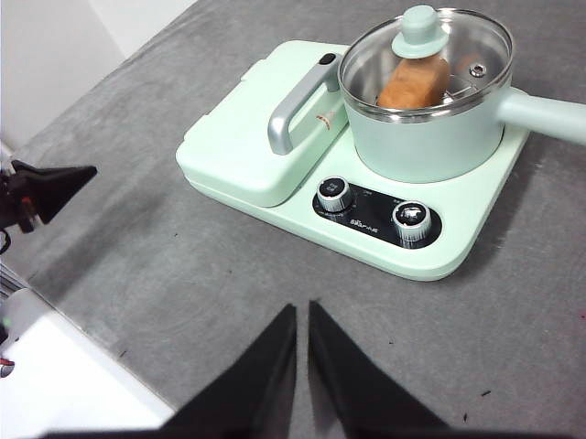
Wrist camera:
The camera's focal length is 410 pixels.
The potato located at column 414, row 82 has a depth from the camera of 38.0 centimeters.
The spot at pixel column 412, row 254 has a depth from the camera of 36.8 centimeters.
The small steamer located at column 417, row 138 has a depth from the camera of 36.8 centimeters.
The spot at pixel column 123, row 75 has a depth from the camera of 87.4 centimeters.
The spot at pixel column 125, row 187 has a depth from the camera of 63.8 centimeters.
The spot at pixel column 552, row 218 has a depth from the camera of 41.0 centimeters.
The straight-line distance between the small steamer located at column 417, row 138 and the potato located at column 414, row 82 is 5.5 centimeters.
